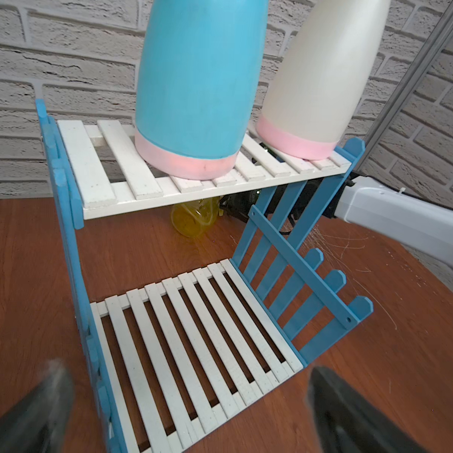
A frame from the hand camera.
Give the lateral move that would center the gripper on the shelf rack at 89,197.
Left by 61 millimeters
Give the lateral move that would center the gripper on the cream teardrop bottle at 323,74.
Right by 108 millimeters
Give the lateral move that would center the gripper on the yellow container at 187,224.
Left by 11 millimeters
Give the lateral move that would center the gripper on the light-blue container at 204,36.
Right by 6 millimeters
Determine if the end effector, advanced 130 millimeters along its pointing direction, would still be short of the shelf rack. (Y/N)
N
